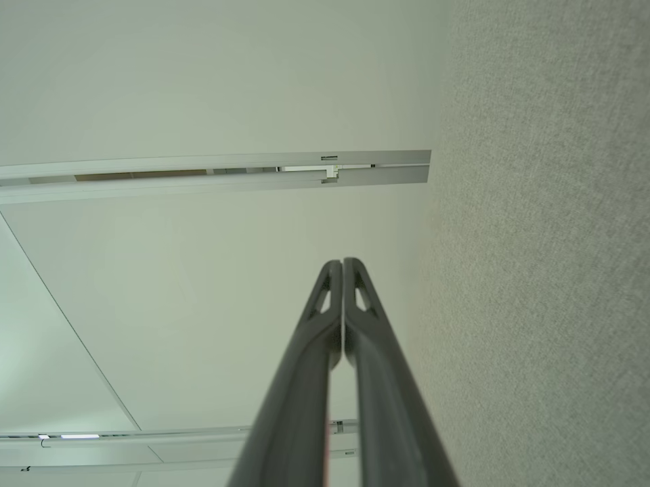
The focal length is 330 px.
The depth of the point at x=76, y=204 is 76 cm.
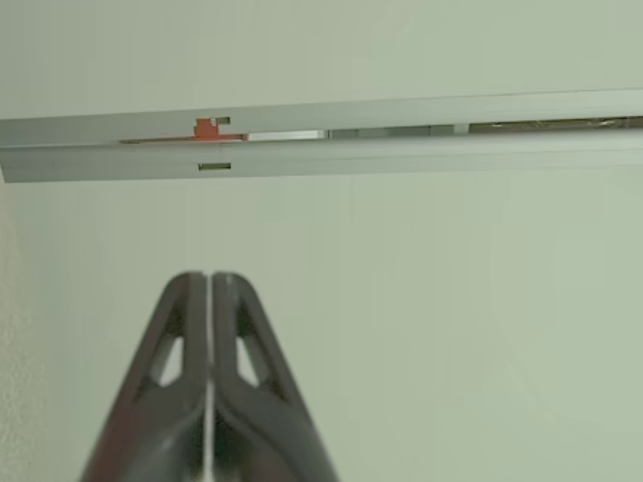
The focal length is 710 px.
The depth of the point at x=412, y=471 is 99 cm.
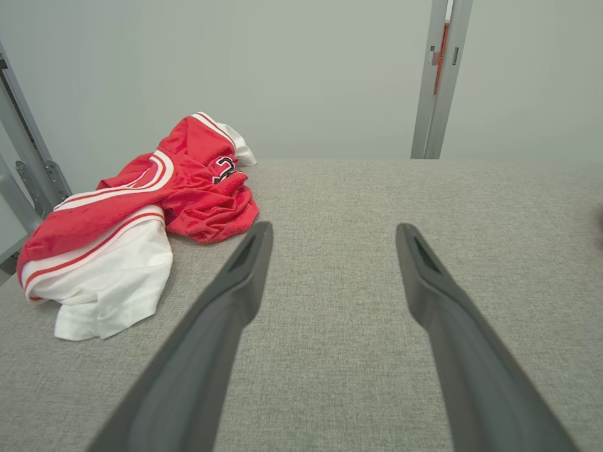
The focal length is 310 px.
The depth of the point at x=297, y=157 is 78 cm.
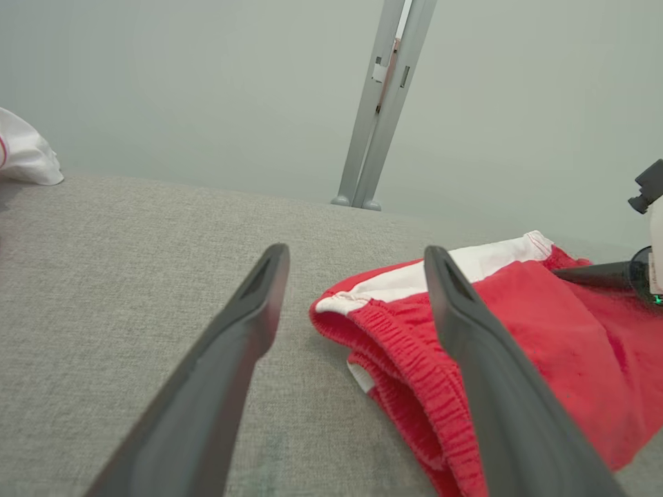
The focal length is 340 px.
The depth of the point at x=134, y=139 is 58 cm.
